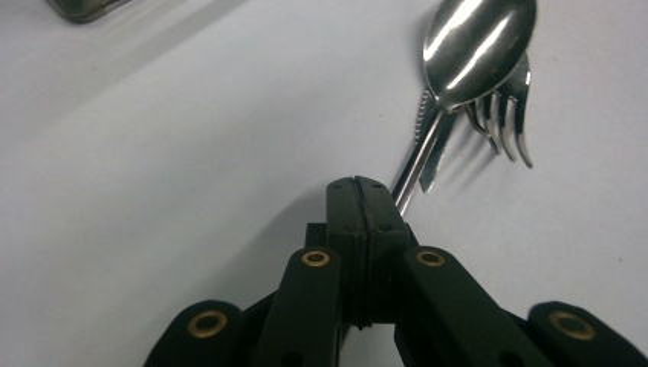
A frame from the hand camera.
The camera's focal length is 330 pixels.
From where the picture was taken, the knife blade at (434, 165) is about 120mm away.
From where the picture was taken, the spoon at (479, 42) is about 129mm away.
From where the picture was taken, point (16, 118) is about 120mm away.
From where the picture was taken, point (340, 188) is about 94mm away.
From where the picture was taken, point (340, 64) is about 133mm away.
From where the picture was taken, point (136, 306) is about 104mm away.
